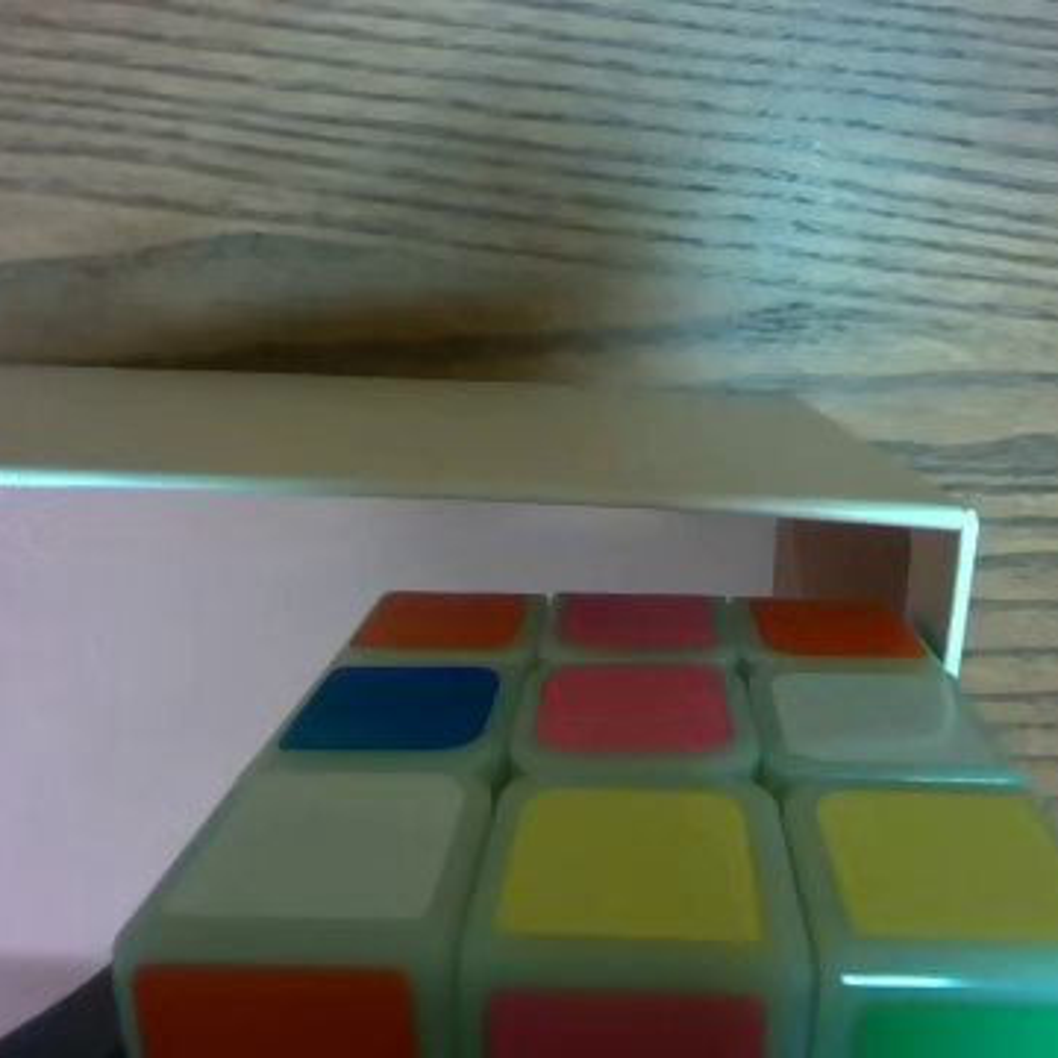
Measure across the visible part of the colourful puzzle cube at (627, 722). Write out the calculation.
Actual span ≈ 2.0 cm
Endpoints: (515, 722), (753, 722)
Span in pixels = 753 − 515 = 238 px
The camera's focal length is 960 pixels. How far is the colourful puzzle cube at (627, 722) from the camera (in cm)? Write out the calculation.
Distance from the camera = focal length × actual span ÷ span in pixels = 960 × 2.0 ÷ 238 = 8.1 cm
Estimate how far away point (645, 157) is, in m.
0.166
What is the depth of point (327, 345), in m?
0.174
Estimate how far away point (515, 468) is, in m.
0.104
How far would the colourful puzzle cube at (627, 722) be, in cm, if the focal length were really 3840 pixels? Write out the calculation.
Distance from the camera = focal length × actual span ÷ span in pixels = 3840 × 2.0 ÷ 238 = 32.3 cm
